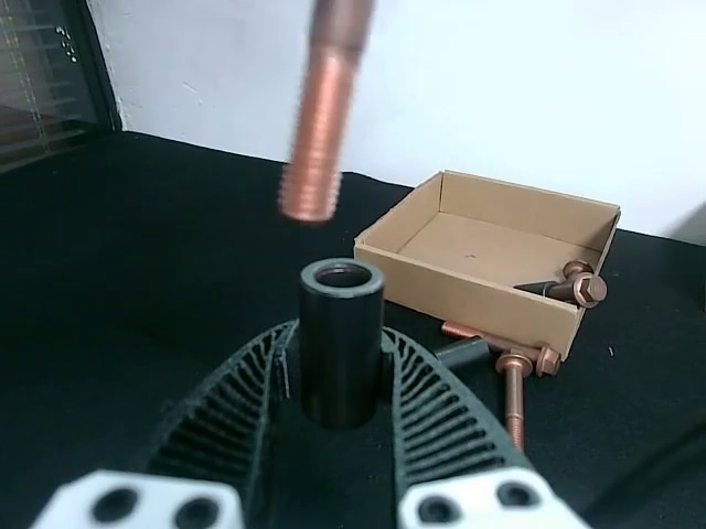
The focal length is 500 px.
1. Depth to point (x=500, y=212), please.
43.9 centimeters.
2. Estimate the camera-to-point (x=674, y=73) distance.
37.3 centimeters.
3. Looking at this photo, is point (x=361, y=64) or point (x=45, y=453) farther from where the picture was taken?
Point (x=361, y=64).
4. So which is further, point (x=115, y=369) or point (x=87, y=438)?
Point (x=115, y=369).
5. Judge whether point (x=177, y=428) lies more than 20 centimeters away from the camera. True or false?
False.
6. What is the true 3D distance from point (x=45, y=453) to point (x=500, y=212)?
36.6 centimeters.
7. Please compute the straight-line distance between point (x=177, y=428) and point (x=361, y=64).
46.9 centimeters.
